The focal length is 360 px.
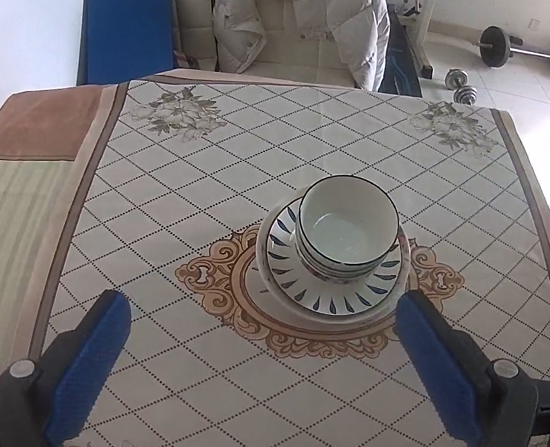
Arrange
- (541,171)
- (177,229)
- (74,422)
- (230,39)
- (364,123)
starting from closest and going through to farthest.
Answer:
(74,422) → (177,229) → (364,123) → (230,39) → (541,171)

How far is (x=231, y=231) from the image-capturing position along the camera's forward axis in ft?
1.719

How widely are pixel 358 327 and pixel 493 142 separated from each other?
1.577 ft

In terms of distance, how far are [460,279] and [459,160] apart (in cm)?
23.8

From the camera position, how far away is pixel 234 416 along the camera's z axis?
1.295 ft

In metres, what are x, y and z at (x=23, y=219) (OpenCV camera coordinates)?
(-0.437, 0.002, 0.523)

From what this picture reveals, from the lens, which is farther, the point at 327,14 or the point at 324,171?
the point at 327,14

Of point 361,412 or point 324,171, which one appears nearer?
point 361,412

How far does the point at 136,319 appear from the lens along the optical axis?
1.485 feet

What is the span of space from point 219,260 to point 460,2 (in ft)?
8.335

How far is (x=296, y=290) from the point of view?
0.448 meters

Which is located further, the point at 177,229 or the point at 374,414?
the point at 177,229

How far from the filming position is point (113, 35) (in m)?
0.979

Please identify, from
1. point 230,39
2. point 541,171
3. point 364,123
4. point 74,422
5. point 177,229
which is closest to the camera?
point 74,422

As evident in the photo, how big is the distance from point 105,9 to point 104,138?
2.189ft

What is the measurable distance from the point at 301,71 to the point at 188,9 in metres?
0.461

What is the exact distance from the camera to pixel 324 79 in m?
1.166

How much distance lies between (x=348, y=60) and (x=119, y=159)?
0.842m

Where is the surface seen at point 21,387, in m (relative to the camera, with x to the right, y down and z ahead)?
(-0.060, 0.041, 0.065)

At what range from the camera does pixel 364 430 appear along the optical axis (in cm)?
38.6

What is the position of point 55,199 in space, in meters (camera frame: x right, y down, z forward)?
(-0.380, -0.035, 0.546)

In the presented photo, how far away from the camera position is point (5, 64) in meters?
0.647

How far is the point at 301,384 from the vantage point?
41.8 centimetres
